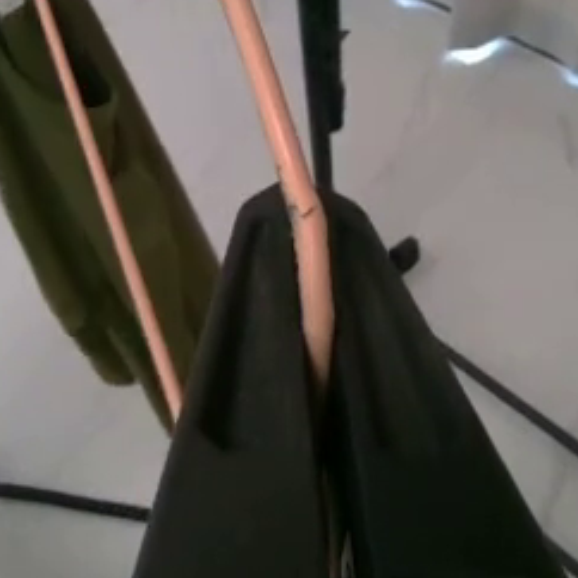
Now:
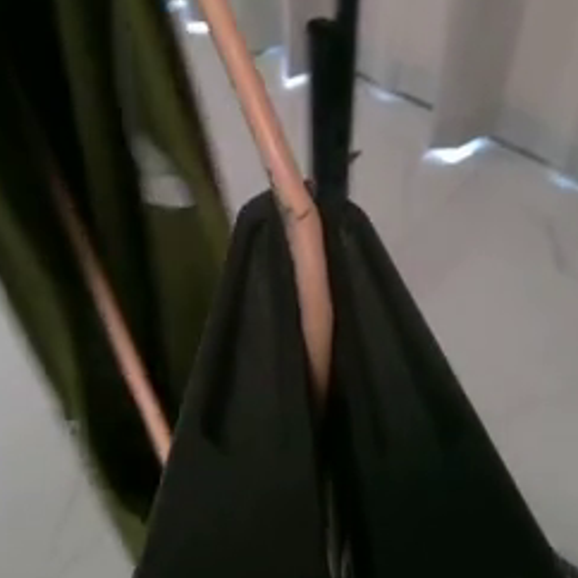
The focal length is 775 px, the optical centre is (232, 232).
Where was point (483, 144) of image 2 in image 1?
[501, 44]
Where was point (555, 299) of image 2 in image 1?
[562, 193]
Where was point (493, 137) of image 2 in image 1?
[510, 36]
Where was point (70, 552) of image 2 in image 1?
[102, 417]
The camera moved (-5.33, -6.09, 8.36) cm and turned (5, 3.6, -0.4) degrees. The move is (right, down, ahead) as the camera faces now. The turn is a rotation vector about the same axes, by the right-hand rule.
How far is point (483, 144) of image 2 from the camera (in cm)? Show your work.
Match in image 1: (501, 44)
Lens distortion: small
Corrected for the turn = (501, 44) rotated by (-5, -3.6, 0.4) degrees = (445, 119)
Shift in x = 445 - 483 = -38 px
Pixels from centre = 445 - 232 = 213 px
Depth = (focal length * move right - pixels from centre * move ahead) / shift = (775 * (-5.33) - 213 * 8.36) / (-38) = (-4130.75 - 1780.68) / (-38) = -5911.43 / (-38) = 155.6 cm
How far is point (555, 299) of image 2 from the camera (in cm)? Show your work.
Match in image 1: (562, 193)
Lens distortion: small
Corrected for the turn = (562, 193) rotated by (-5, -3.6, 0.4) degrees = (506, 263)
Shift in x = 506 - 555 = -49 px
Pixels from centre = 506 - 232 = 274 px
Depth = (focal length * move right - pixels from centre * move ahead) / shift = (775 * (-5.33) - 274 * 8.36) / (-49) = (-4130.75 - 2290.64) / (-49) = -6421.39 / (-49) = 131.0 cm
